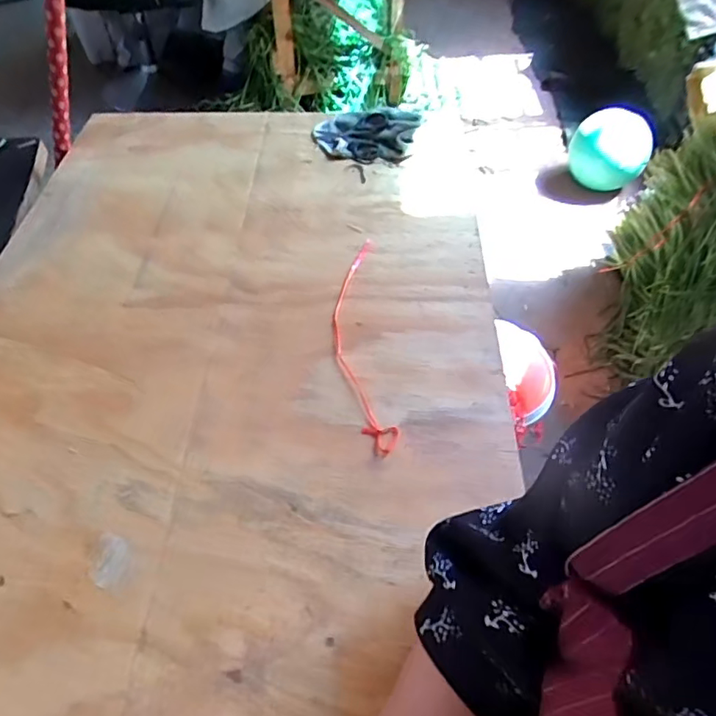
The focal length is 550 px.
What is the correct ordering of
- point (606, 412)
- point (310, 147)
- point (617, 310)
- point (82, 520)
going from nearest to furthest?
point (606, 412)
point (82, 520)
point (310, 147)
point (617, 310)

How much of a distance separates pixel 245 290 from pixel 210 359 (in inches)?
4.48

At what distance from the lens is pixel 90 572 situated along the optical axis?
44.5 centimetres

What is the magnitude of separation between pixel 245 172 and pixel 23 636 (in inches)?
25.05

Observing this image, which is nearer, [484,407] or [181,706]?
[181,706]

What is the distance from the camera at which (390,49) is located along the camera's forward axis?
6.888 ft

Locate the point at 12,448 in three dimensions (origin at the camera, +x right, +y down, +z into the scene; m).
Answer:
(-0.329, 0.086, 0.521)

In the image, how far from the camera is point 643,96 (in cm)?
236.8

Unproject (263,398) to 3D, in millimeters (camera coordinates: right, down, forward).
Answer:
(-95, 41, 551)

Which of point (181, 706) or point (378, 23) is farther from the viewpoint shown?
point (378, 23)

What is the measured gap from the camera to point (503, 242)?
1808 mm

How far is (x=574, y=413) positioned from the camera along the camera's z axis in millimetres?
1173

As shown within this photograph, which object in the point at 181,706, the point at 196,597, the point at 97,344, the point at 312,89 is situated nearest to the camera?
the point at 181,706

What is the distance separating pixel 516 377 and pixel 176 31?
1.74m

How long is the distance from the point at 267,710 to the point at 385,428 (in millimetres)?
244

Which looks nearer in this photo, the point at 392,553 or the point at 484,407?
the point at 392,553

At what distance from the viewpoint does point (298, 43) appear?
1.92 m

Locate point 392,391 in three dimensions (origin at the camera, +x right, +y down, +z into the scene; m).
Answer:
(0.035, 0.034, 0.554)

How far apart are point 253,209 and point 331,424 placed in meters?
0.37

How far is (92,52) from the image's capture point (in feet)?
7.61

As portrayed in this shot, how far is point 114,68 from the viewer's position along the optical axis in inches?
96.83

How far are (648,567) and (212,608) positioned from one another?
325 mm

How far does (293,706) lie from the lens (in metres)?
0.39
